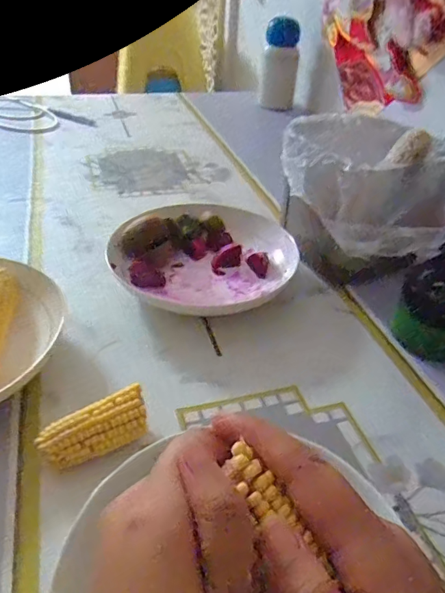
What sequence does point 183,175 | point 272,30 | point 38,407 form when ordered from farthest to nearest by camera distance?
1. point 272,30
2. point 183,175
3. point 38,407

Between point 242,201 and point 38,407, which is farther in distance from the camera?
point 242,201

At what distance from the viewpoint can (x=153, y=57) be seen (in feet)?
4.53

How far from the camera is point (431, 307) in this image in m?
0.44

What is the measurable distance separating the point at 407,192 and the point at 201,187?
338 millimetres

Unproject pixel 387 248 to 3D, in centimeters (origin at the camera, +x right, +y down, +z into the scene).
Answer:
(15.9, -4.7, 44.7)

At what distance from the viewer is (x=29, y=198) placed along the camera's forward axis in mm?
670

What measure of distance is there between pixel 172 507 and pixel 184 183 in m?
0.61

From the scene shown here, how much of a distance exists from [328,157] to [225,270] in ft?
0.54

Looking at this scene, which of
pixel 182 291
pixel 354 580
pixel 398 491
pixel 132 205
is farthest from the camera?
pixel 132 205

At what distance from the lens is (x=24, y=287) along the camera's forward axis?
456 millimetres

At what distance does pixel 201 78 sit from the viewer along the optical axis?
1.44 metres

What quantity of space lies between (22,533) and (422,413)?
0.32 m

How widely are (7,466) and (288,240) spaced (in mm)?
354

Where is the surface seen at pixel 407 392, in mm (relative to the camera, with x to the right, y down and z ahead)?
(166, 86, 415)

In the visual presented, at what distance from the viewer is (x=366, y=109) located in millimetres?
870

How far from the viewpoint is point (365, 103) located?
2.836ft

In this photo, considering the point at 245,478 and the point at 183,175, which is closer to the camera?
the point at 245,478

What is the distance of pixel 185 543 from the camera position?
164mm

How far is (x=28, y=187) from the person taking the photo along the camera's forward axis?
0.69 meters

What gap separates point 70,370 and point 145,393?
6.9 centimetres

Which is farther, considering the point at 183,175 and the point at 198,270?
the point at 183,175

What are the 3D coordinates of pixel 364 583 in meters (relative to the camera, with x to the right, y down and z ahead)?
(0.052, 0.105, 0.170)
